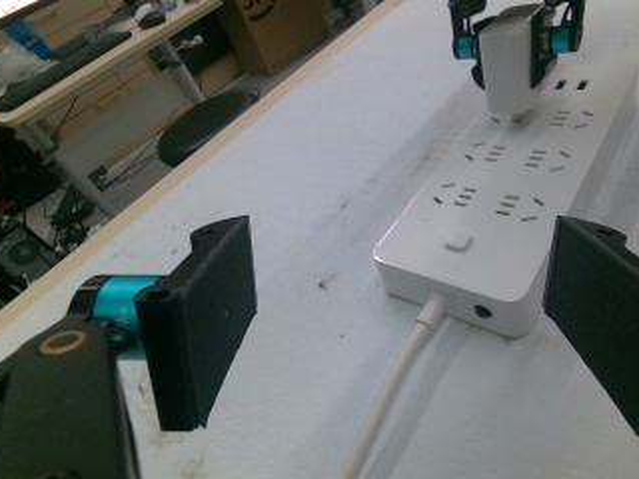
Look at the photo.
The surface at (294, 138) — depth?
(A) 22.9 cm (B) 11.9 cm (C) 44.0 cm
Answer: C
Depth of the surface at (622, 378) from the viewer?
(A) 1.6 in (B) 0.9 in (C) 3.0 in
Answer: C
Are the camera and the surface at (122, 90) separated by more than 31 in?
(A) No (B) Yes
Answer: B
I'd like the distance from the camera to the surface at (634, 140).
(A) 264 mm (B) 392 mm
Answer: A
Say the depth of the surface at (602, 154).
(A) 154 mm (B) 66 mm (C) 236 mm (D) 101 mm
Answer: C
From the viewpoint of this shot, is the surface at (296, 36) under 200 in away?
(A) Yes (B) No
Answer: A
